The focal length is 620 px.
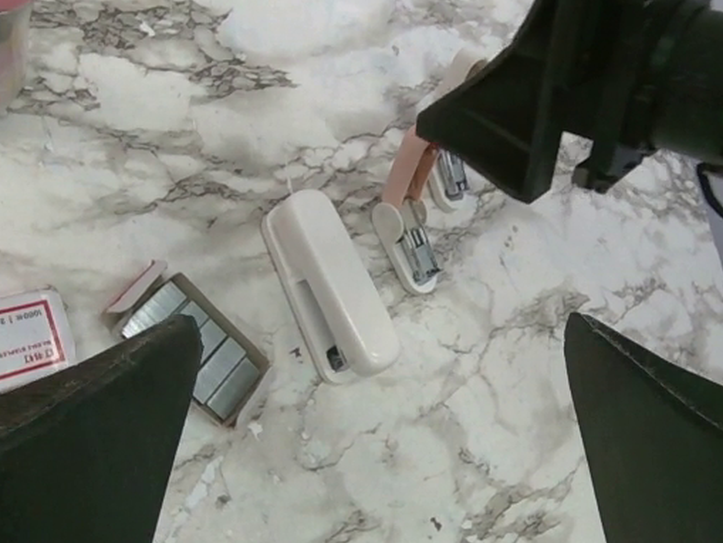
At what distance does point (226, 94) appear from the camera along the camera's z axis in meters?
0.360

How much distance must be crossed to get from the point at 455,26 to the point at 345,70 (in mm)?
141

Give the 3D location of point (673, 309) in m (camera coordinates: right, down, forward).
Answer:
(0.321, 0.039, 0.606)

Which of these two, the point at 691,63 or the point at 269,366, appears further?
the point at 269,366

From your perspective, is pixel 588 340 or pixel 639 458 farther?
pixel 588 340

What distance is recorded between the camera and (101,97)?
31.7cm

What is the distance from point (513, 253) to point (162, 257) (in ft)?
0.892

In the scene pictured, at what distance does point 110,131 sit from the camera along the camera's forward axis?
316 mm

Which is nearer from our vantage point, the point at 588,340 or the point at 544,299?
the point at 588,340

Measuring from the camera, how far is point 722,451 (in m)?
0.074

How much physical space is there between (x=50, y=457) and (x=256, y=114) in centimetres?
30.4

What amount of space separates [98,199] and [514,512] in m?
0.321

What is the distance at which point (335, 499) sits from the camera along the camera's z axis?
338 millimetres

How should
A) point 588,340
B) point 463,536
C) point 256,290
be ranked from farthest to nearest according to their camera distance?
point 463,536
point 256,290
point 588,340

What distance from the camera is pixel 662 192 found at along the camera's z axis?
65.5 cm

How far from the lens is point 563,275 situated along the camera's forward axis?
1.669 ft

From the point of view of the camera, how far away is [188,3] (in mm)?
360

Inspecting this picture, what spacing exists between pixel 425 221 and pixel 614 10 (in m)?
0.202

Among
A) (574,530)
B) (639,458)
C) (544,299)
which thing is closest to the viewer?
(639,458)

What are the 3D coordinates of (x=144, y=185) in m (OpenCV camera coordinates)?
(-0.109, -0.044, 0.320)

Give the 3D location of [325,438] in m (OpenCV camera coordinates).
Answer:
(-0.019, 0.092, 0.344)

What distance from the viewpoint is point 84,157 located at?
30.6cm

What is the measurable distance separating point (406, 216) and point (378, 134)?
69mm
